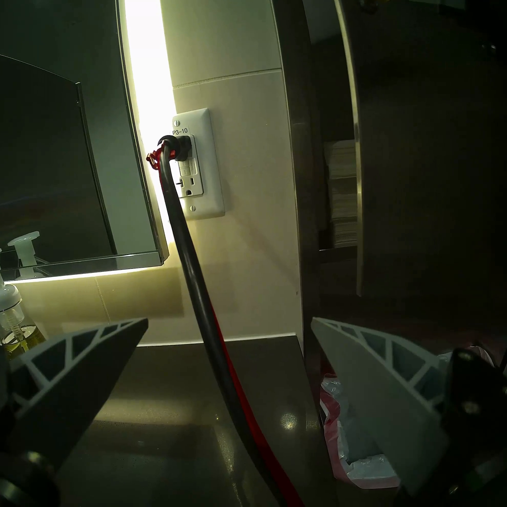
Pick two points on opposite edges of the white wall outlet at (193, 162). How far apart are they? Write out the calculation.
True span ≈ 12.1 cm
Opposite edges: (185, 112), (202, 218)
Span in the image = √((202 − 185)² + (218 − 112)²) = 107 px
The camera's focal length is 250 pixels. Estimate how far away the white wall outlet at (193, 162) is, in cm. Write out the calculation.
Depth = focal length × true span ÷ span in the image = 250 × 12.1 ÷ 107 = 28.3 cm
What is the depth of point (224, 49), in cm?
24.4
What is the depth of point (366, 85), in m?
0.240
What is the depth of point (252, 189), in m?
0.290
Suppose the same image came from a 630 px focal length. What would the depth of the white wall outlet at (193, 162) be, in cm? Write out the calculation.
Depth = focal length × true span ÷ span in the image = 630 × 12.1 ÷ 107 = 71.2 cm
